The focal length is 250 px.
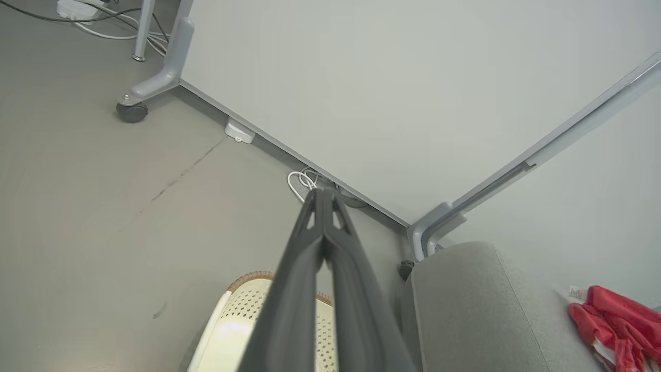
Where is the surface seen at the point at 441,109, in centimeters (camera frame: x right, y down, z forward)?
(30.0, -18.9, 68.1)

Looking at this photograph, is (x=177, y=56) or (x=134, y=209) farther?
(x=177, y=56)

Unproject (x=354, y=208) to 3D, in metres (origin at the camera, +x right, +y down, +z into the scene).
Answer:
(0.090, 0.110, 0.941)

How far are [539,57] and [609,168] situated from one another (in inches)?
16.77

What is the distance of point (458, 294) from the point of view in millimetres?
533

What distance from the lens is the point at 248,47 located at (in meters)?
0.65

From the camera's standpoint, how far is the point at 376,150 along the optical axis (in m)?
0.78

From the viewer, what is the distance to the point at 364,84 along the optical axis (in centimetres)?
67.0

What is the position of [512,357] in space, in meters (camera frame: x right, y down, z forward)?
(0.294, 0.289, 0.391)

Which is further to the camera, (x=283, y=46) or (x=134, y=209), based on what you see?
(x=283, y=46)

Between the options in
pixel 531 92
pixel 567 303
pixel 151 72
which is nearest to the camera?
pixel 567 303

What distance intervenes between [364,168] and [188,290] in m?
0.57

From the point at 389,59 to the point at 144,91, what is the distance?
0.62m

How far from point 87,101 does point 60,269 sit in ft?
1.40

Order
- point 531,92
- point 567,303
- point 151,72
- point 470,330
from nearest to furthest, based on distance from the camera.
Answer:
point 470,330, point 567,303, point 531,92, point 151,72

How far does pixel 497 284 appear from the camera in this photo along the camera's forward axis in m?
0.49

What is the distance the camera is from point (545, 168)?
73.2cm

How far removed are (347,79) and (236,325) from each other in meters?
0.61

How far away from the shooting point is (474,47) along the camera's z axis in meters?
0.59

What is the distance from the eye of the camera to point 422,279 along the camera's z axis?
643mm

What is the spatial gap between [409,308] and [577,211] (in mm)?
669

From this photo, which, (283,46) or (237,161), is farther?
(237,161)

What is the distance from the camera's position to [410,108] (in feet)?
2.27
